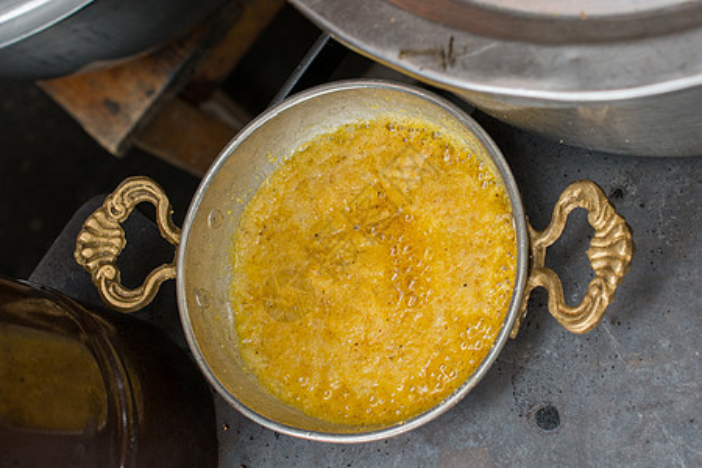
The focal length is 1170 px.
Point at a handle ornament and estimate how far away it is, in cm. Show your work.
Pixel: (598, 253)
Edges: (563, 326), (601, 189)
Span in pixels = sqrt((601 - 563)^2 + (326 - 189)^2) = 142 px
Physical span: about 6.9 cm
Distance = focal length * physical span / span in pixels = 1170 * 6.9 / 142 = 56.9 cm
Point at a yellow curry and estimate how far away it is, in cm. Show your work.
Pixel: (373, 272)
Edges: (301, 409), (445, 138)
Span in pixels = sqrt((445 - 301)^2 + (409 - 138)^2) = 307 px
Physical span: about 16.5 cm
Distance = focal length * physical span / span in pixels = 1170 * 16.5 / 307 = 62.9 cm
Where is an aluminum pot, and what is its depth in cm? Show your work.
Pixel: (244, 184)
Edges: (75, 255), (627, 226)
Span in pixels = sqrt((627 - 75)^2 + (255 - 226)^2) = 553 px
Physical span: about 29.9 cm
Distance = focal length * physical span / span in pixels = 1170 * 29.9 / 553 = 63.3 cm
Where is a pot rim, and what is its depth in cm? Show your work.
Pixel: (510, 311)
Edges: (248, 417), (467, 114)
Span in pixels = sqrt((467 - 248)^2 + (417 - 114)^2) = 374 px
Physical span: about 18.7 cm
Distance = focal length * physical span / span in pixels = 1170 * 18.7 / 374 = 58.5 cm
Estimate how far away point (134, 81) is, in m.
0.808
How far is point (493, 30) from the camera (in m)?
0.503
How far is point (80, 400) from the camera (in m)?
0.569
